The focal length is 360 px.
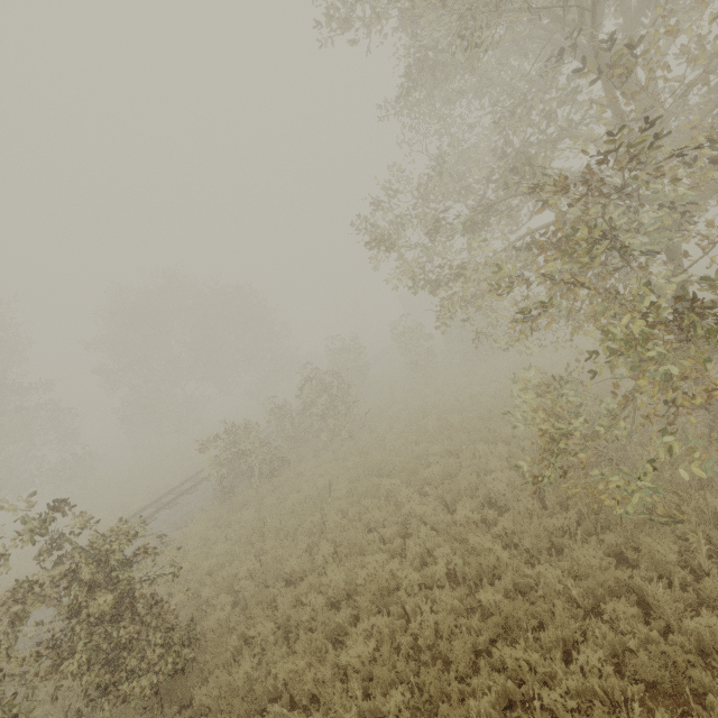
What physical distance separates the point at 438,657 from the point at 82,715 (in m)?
6.08

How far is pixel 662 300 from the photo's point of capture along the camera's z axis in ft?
13.8

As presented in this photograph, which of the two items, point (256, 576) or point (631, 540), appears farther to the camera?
point (256, 576)

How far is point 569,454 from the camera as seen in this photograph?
6691 millimetres

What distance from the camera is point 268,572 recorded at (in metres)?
9.34

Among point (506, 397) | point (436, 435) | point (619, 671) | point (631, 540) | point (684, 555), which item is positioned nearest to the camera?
point (619, 671)

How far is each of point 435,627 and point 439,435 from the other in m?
7.35

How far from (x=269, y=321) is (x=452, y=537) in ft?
98.2

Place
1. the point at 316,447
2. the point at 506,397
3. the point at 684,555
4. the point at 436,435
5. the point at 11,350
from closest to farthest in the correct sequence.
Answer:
the point at 684,555, the point at 436,435, the point at 506,397, the point at 316,447, the point at 11,350

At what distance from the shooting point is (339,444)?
16.4 m

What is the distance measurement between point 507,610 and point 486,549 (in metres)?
1.73

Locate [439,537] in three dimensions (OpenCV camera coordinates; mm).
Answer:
(1889, 4213, 8453)

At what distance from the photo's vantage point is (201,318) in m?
32.4

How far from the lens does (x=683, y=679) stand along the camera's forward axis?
4652 millimetres

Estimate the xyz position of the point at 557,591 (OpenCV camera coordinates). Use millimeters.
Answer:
(3346, 3934, 6066)

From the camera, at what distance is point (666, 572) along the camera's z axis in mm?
5848

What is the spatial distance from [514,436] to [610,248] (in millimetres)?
9144

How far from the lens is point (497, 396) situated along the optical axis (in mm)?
15602

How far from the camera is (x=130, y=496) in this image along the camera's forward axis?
21406 millimetres

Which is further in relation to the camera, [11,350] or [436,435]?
[11,350]

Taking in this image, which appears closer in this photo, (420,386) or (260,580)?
(260,580)

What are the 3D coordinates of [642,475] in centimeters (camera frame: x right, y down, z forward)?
(408, 167, 517)

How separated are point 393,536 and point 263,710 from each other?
4.20 m
